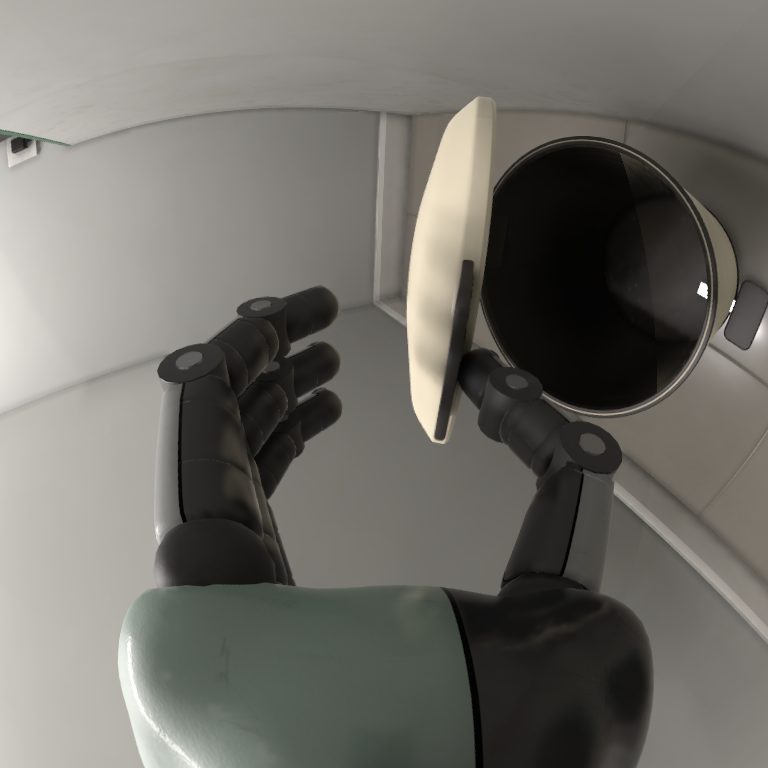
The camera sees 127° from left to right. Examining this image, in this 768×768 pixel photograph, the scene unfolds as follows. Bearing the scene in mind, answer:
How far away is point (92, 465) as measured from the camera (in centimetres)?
49.7

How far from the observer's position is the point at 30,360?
57.8 cm

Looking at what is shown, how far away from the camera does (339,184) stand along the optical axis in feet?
2.710

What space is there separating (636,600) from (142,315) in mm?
1170

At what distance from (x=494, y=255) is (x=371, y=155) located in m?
0.696

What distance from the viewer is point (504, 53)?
245 mm

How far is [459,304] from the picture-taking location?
109 millimetres

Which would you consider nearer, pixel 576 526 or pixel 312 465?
pixel 576 526

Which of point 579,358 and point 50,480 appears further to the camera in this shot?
point 50,480

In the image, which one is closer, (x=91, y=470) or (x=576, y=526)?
(x=576, y=526)

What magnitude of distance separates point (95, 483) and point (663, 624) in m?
0.966

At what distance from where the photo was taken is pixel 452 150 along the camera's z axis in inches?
5.14

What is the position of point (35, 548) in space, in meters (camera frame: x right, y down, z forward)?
(-0.596, 0.281, 0.328)

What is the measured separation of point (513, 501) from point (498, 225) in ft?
1.335

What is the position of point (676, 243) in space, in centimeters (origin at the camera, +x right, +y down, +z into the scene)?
(43.9, -21.1, 36.1)

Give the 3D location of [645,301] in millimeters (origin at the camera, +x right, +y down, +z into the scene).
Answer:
(424, -134, 441)

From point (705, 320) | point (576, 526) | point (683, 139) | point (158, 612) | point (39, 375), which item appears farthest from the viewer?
point (39, 375)

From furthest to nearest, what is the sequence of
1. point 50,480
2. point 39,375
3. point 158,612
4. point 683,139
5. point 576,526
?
point 39,375 → point 50,480 → point 683,139 → point 576,526 → point 158,612

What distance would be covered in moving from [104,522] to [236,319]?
1.900 feet

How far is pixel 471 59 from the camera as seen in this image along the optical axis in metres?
0.285

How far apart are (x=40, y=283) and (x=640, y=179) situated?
1.161 meters

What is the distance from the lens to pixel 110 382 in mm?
710

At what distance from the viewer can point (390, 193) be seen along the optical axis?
900mm
